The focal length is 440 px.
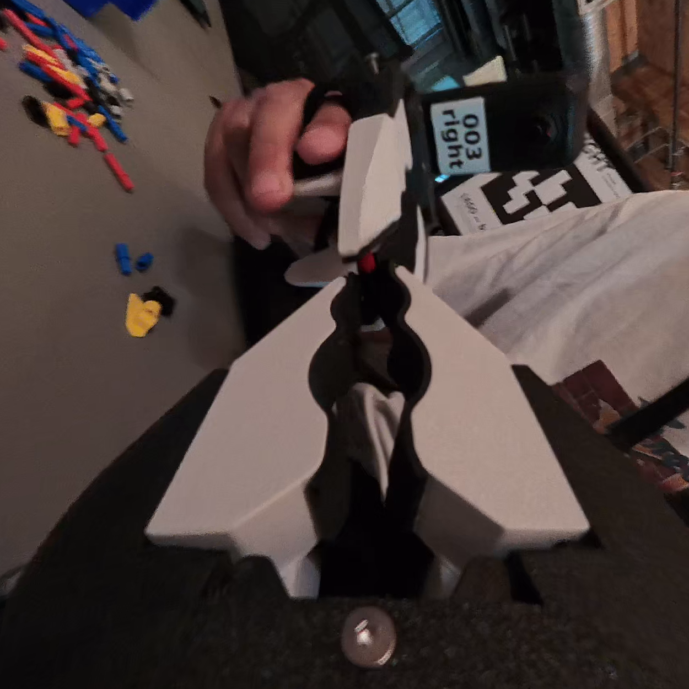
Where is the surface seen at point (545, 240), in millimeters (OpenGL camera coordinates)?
(186, 98, -390)

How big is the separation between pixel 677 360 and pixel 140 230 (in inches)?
13.68

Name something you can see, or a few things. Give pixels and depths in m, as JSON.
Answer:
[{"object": "grey table", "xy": [35, 257], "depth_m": 0.190}, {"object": "assembly", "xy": [366, 265], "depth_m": 0.132}]

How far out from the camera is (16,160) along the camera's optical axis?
0.209 meters

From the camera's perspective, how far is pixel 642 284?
1.032 ft

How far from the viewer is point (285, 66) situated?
44.39 inches

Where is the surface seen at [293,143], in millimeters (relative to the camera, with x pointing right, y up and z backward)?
(-19, 81, -174)

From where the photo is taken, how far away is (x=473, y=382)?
3.56 inches

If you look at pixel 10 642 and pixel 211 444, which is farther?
pixel 211 444

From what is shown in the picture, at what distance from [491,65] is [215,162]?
204.61 inches

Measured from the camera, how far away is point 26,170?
0.694 ft

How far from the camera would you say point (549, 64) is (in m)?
4.516

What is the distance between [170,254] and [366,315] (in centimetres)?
18.1

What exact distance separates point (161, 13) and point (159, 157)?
0.334m

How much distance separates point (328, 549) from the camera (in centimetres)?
22.0

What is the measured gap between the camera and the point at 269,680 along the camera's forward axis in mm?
49
